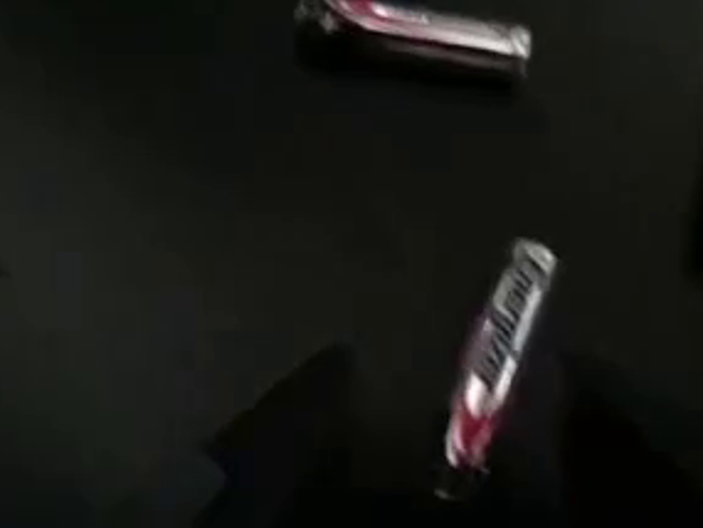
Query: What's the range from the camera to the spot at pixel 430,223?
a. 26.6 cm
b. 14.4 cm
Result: b. 14.4 cm
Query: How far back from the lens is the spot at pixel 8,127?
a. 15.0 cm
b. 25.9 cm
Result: a. 15.0 cm
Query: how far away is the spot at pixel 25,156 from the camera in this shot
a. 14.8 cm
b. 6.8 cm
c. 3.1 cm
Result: a. 14.8 cm
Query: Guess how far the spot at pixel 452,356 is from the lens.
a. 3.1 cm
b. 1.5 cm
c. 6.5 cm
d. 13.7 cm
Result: d. 13.7 cm
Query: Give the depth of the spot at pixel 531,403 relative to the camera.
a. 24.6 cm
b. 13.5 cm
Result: b. 13.5 cm
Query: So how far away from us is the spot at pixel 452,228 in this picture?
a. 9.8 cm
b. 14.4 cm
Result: b. 14.4 cm
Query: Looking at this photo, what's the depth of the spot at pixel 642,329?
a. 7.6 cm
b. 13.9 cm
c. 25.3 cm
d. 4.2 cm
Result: b. 13.9 cm
